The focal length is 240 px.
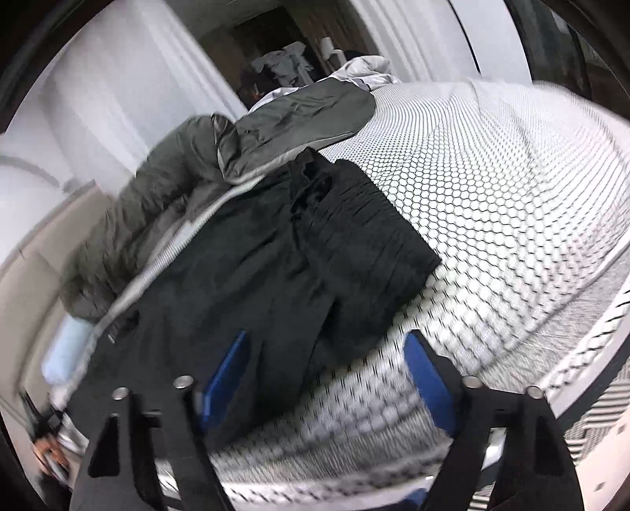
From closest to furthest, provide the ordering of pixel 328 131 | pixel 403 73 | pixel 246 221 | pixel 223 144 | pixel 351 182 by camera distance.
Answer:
1. pixel 351 182
2. pixel 246 221
3. pixel 328 131
4. pixel 223 144
5. pixel 403 73

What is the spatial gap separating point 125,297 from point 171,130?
4.642 feet

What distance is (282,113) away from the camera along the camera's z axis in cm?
79.4

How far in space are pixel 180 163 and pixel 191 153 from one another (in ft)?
0.23

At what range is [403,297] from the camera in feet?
0.45

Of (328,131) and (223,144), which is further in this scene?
(223,144)

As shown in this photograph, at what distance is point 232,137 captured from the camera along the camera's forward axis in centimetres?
75.3

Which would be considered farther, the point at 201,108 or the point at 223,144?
the point at 201,108

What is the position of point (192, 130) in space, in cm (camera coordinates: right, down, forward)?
(-44.8, -46.1, 70.1)

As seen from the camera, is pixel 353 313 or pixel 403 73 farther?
pixel 403 73

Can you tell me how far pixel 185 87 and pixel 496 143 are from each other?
1855 millimetres

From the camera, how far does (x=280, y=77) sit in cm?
247.2

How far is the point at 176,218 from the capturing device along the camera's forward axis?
774mm

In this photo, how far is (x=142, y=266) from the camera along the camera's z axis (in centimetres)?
70.8

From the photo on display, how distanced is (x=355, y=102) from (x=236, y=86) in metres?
2.67

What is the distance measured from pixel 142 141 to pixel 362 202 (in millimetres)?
2031

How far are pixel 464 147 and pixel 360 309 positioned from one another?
0.23m

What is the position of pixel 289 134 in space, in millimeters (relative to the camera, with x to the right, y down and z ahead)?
(-75, -348, 624)

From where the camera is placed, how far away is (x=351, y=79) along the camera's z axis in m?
0.89

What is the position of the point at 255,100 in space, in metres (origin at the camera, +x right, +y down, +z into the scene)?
(-0.774, -1.994, 2.532)

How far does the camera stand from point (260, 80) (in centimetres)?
245.0

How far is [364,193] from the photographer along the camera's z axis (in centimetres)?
19.9

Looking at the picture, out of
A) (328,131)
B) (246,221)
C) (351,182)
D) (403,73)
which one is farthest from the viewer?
(403,73)
